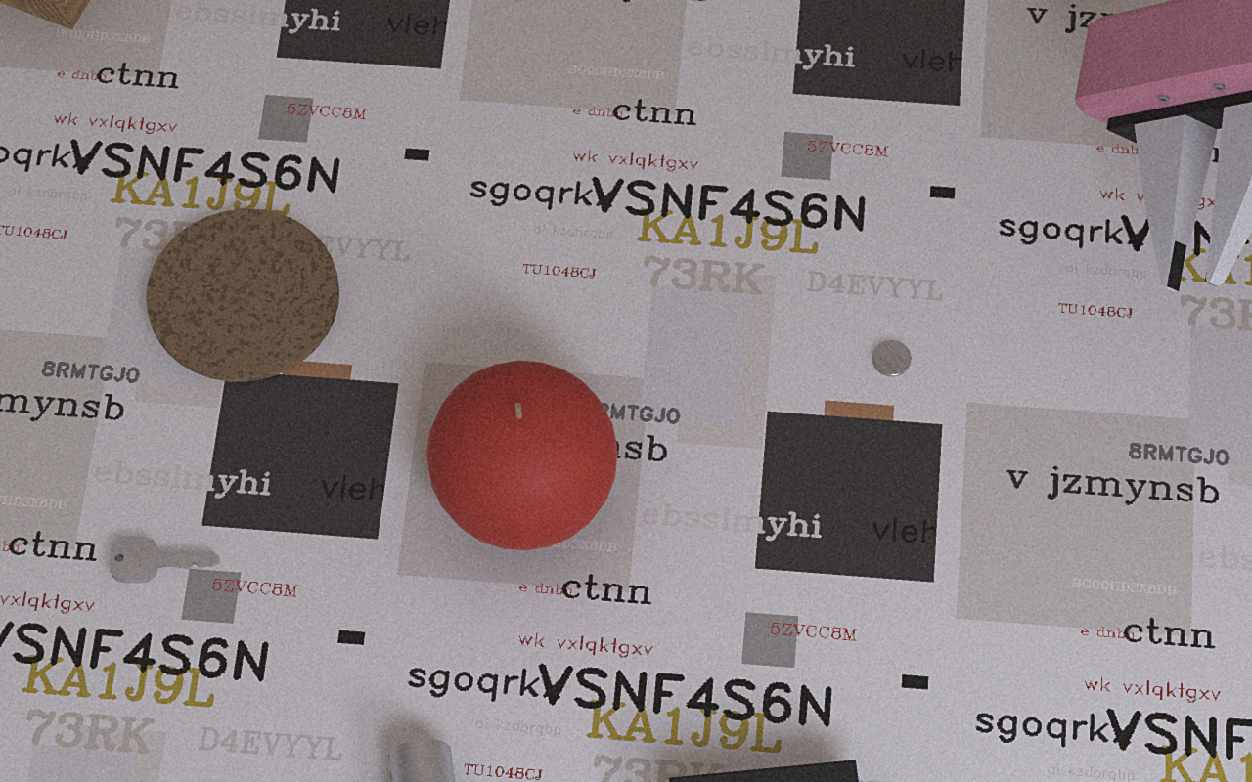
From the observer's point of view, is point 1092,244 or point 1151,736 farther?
point 1092,244

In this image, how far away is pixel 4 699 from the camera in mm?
1514

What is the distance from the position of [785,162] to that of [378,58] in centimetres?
20.2

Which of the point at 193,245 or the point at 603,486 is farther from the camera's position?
the point at 193,245

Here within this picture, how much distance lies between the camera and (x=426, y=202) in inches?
63.97

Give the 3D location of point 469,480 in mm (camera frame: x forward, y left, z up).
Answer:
(1488, 67, -38)

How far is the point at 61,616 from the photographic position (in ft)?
5.025

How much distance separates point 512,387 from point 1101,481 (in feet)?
0.892

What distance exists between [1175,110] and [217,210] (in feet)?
1.463

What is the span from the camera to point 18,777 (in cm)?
149.8

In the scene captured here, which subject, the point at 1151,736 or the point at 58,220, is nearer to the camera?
the point at 1151,736

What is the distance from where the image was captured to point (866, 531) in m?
1.546

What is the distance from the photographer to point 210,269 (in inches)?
63.20

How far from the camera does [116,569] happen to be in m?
1.537

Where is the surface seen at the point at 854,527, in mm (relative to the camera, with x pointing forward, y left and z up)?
(1547, -102, -61)

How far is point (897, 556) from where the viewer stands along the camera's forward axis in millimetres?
1540

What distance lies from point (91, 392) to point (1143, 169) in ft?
1.585
